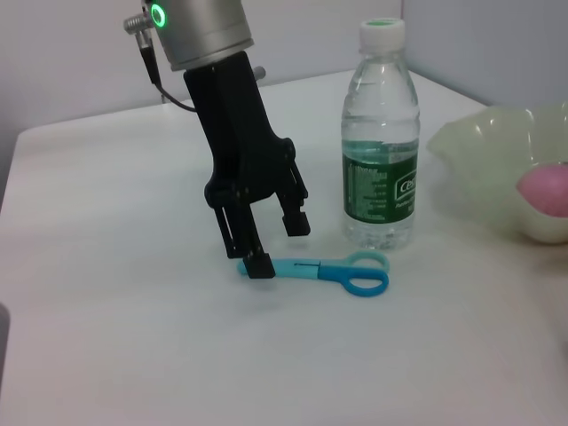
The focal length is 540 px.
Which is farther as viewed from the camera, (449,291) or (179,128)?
(179,128)

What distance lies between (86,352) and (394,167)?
10.20 inches

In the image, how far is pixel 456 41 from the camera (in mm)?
755

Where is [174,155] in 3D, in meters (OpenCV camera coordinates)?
(-0.140, -0.071, 0.654)

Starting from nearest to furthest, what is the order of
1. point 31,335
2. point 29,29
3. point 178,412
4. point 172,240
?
1. point 178,412
2. point 31,335
3. point 172,240
4. point 29,29

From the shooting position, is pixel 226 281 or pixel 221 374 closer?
pixel 221 374

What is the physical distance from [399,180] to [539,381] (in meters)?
0.170

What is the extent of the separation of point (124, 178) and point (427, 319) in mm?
381

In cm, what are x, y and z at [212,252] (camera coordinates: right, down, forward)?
(-6.7, 3.3, 46.7)

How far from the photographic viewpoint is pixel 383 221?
43.5cm

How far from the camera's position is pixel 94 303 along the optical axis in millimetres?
419

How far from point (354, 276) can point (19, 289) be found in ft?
0.892

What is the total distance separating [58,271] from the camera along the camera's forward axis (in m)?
0.460

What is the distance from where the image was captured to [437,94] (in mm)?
773

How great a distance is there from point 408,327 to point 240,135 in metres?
0.174

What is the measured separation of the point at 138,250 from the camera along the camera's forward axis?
0.478m

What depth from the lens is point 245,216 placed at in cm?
36.4

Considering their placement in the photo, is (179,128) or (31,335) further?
(179,128)

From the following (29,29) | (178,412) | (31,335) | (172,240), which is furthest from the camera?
(29,29)

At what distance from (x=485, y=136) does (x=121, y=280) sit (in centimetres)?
37.2

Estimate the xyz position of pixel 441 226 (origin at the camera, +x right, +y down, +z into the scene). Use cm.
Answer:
(13.4, 1.1, 47.5)

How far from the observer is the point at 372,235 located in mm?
447

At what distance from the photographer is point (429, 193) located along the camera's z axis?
0.529 m
